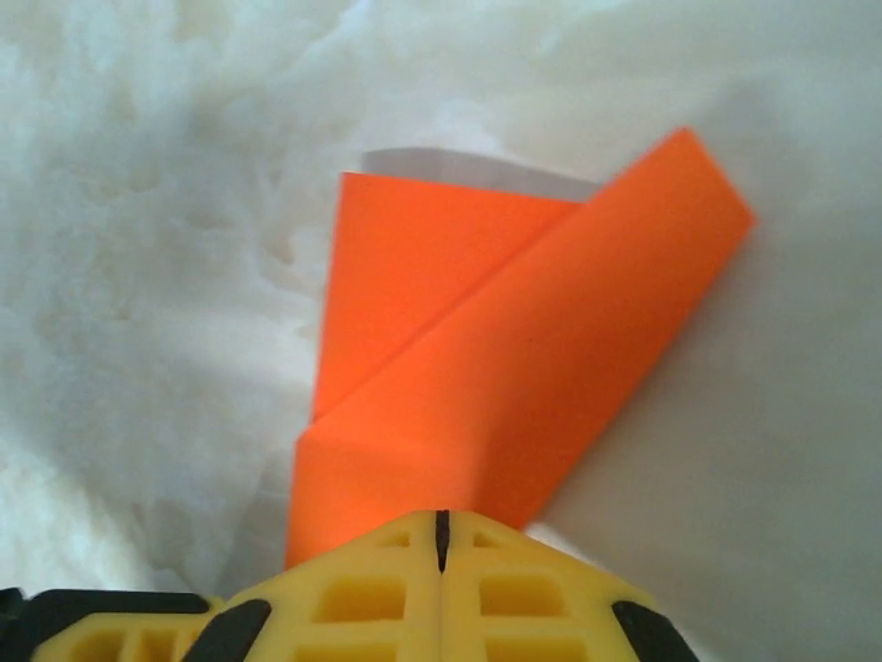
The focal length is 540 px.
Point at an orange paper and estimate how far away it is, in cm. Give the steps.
Position in the image: (498, 323)
Opposite edges: (493, 193), (536, 514)
Size in pixels = sqrt((536 - 493)^2 + (514 - 193)^2) = 324 px
Actual size ≈ 5.8 cm
Depth = focal length * actual size / size in pixels = 540 * 5.8 / 324 = 9.7 cm
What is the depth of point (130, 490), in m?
0.19
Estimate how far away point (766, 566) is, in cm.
8.1
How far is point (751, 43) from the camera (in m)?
0.08
